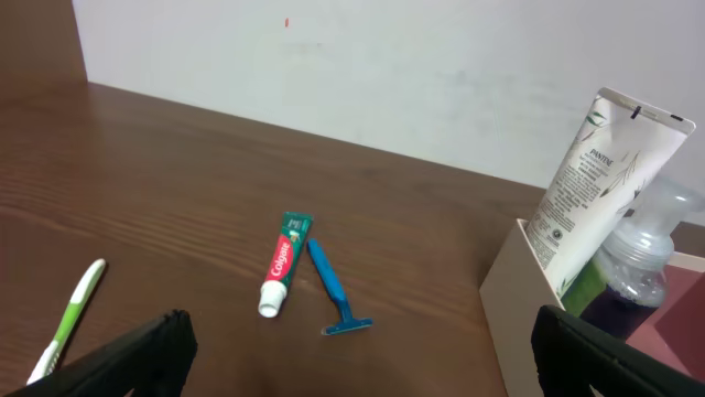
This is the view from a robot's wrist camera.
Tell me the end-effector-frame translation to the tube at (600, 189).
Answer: right: 17.0 centimeters; down: 2.9 centimeters; forward: 15.3 centimeters
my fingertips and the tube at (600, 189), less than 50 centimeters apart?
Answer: yes
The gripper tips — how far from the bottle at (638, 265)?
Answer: about 25.7 centimeters
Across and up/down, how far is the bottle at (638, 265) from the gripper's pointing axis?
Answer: right: 20.2 centimeters; down: 8.1 centimeters
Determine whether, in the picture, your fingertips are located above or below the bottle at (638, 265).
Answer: below
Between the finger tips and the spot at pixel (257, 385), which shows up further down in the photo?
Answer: the spot at pixel (257, 385)
